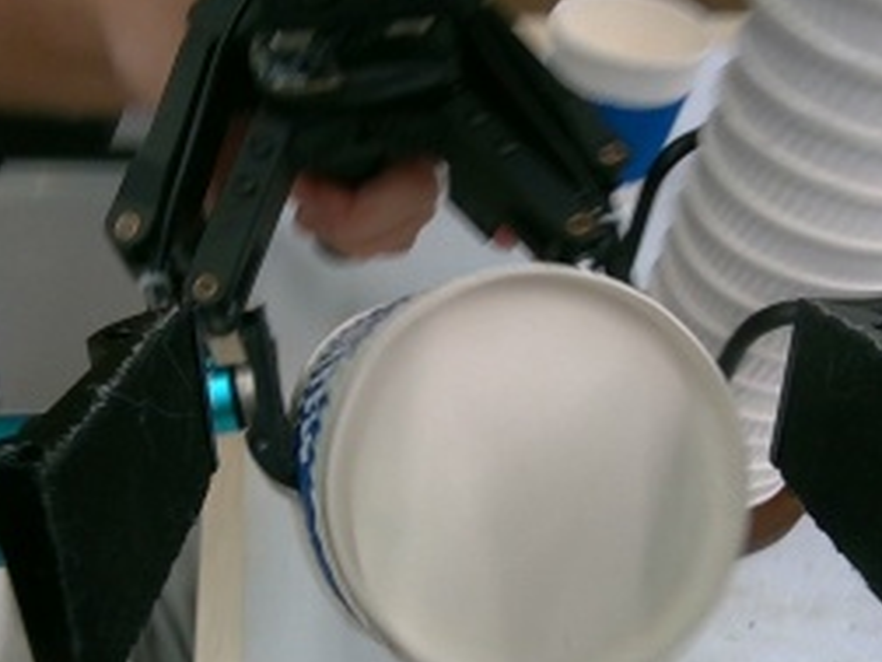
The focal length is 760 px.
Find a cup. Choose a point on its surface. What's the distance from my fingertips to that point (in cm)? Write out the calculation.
Where the fingertips would meet: pixel (494, 431), depth: about 11.2 cm
Cup: pixel (628, 29), depth: about 37.4 cm
Ahead = object depth - fingertip depth = 37.4 - 11.2 = 26.2 cm
Right of the fingertips: about 8.7 cm
Down from the fingertips: about -18.3 cm
Distance = sqrt(ahead^2 + right^2 + down^2) = sqrt(26.2^2 + 8.7^2 + (-18.3)^2) = 33.1 cm
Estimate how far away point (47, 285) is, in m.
1.299
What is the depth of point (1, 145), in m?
0.398
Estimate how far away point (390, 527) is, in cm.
11.9
